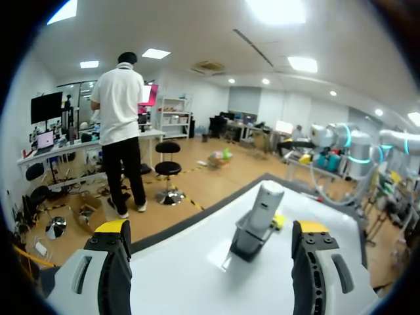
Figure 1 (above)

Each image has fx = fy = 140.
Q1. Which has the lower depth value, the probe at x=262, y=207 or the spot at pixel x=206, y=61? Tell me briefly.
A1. The probe at x=262, y=207, I think.

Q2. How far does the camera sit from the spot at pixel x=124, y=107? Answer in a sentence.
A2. It's about 0.92 m away.

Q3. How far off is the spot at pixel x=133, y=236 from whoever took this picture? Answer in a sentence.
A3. The camera is 1.02 m from the spot at pixel x=133, y=236.

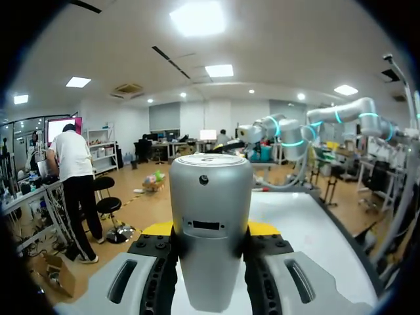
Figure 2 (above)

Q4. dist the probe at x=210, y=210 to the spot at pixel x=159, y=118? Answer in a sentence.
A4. I'd say 6.06 m.

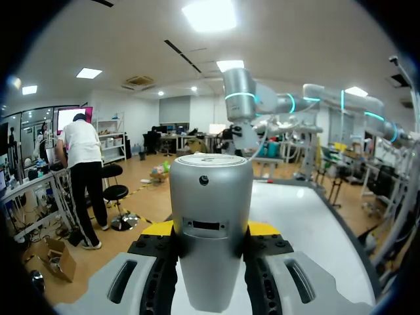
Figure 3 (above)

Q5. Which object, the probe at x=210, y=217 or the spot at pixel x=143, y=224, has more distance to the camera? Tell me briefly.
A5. Looks like the spot at pixel x=143, y=224.

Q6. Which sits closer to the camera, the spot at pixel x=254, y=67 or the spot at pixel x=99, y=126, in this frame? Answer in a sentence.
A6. The spot at pixel x=254, y=67 is closer to the camera.

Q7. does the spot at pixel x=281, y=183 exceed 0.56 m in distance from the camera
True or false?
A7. true

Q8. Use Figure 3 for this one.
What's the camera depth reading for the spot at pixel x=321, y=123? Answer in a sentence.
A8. The camera is 3.66 m from the spot at pixel x=321, y=123.

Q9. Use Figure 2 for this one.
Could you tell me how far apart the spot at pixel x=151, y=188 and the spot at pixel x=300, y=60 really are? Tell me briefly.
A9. Roughly 4.05 m in a straight line.

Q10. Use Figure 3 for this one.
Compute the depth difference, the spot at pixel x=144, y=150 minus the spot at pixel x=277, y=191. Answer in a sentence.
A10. The spot at pixel x=144, y=150 is 4.69 m farther back.

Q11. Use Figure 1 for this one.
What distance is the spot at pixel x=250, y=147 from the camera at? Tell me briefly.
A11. Estimated at 4.64 m.

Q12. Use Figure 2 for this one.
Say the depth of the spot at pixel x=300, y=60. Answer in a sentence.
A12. I'd say 1.76 m.

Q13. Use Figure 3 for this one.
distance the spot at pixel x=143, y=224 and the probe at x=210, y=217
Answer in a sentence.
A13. They're about 1.69 m apart.

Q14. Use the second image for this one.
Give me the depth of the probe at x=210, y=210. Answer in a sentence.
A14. The probe at x=210, y=210 sits about 0.07 m away.

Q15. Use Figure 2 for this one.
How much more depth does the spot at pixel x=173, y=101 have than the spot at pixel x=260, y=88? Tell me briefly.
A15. 1.32 m more distance.

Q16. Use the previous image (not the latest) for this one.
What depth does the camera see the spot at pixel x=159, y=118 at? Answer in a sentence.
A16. The depth is 5.37 m.

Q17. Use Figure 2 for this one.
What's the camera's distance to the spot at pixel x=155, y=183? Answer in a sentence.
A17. It's 2.46 m away.

